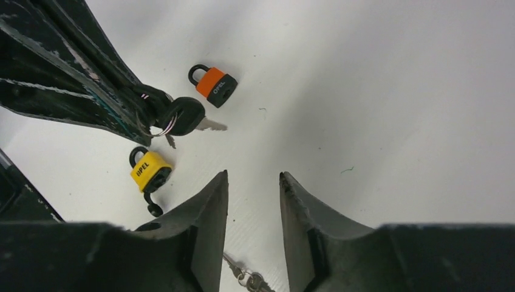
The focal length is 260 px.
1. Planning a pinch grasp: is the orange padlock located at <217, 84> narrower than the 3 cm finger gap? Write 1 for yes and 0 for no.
0
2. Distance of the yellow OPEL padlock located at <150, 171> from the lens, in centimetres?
34 cm.
